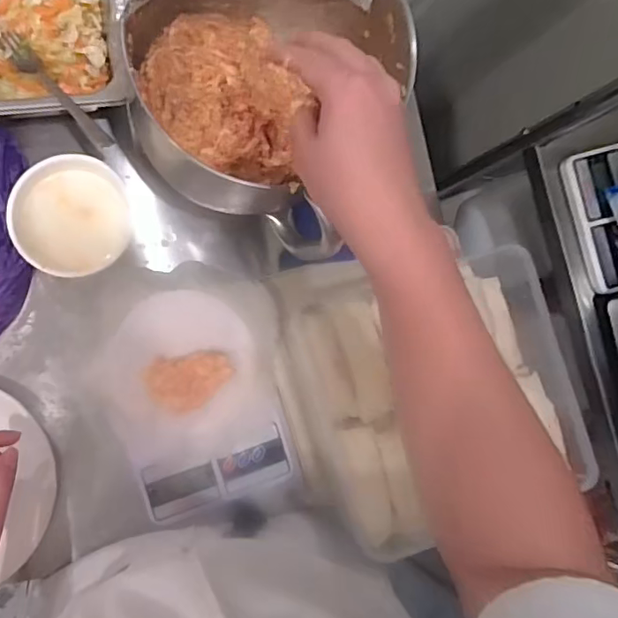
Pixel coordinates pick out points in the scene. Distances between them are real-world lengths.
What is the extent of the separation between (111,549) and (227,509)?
0.119m

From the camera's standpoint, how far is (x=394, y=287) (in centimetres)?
32.7

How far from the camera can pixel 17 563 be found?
0.447 m

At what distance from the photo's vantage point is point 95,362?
0.489 meters

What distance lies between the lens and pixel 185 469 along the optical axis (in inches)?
20.25

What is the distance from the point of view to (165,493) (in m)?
0.509

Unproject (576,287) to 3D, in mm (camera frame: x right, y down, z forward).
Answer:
(278, -22, 658)

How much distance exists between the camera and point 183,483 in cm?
51.5

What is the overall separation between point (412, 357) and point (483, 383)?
0.129 ft

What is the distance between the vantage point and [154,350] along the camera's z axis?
0.497 metres

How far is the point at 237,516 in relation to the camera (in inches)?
21.22

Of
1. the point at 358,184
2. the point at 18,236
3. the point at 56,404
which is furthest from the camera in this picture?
the point at 56,404

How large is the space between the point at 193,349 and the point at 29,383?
16.6 cm

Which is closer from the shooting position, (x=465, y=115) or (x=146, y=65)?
(x=146, y=65)

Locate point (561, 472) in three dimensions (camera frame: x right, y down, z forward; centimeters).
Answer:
(13.7, 9.3, 33.9)

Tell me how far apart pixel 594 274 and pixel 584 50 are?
23.20 inches

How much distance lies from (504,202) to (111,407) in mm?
580

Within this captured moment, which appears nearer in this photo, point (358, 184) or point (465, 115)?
point (358, 184)

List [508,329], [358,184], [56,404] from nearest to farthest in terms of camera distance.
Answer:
[358,184] < [56,404] < [508,329]

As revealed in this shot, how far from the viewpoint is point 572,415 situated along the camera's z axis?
1.947 feet

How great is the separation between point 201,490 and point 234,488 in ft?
0.110

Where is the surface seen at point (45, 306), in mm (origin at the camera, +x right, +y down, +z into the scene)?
(-267, -2, 500)

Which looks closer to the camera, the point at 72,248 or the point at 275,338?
the point at 72,248
